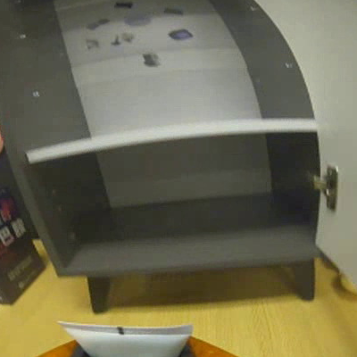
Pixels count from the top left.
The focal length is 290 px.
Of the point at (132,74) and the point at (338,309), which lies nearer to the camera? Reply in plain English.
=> Weighing the point at (132,74) against the point at (338,309) for camera distance, the nearer is the point at (338,309).
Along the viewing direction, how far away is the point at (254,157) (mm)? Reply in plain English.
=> The depth at the point at (254,157) is 638 mm.
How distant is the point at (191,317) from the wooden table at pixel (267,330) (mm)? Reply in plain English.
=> The distance of the wooden table at pixel (267,330) from the point at (191,317) is about 113 mm.
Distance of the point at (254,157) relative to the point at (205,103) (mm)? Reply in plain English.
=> The direct distance between the point at (205,103) and the point at (254,157) works out to 172 mm.
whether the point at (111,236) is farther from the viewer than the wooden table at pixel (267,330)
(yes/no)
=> yes
